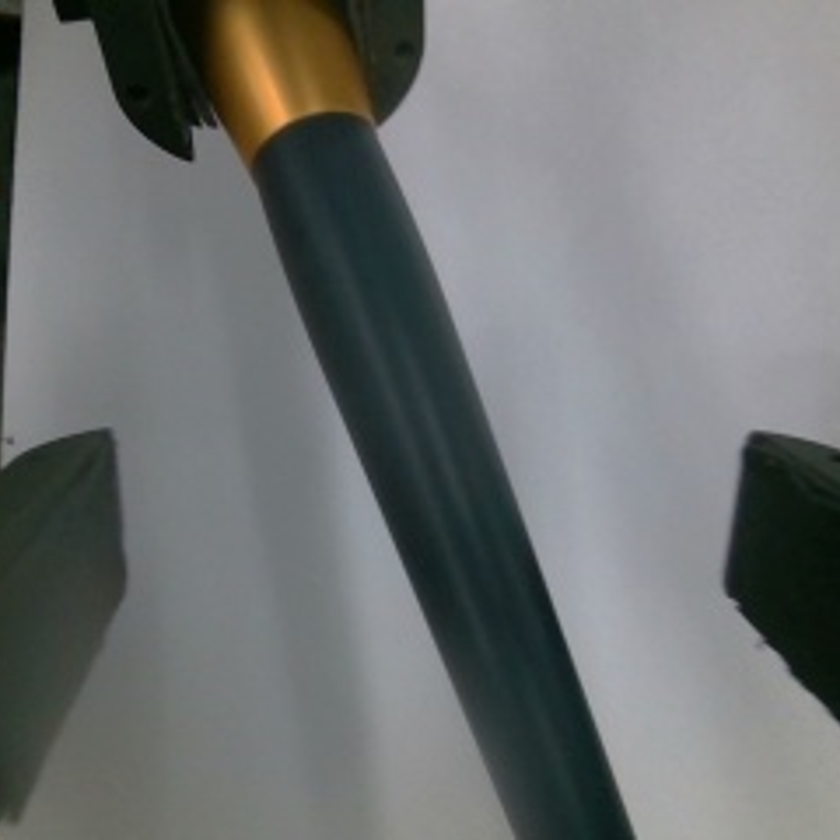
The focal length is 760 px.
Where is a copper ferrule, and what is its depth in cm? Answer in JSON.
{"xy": [281, 68], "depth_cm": 9.4}
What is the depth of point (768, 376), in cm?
17.9
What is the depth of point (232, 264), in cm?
19.3
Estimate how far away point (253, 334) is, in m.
0.191
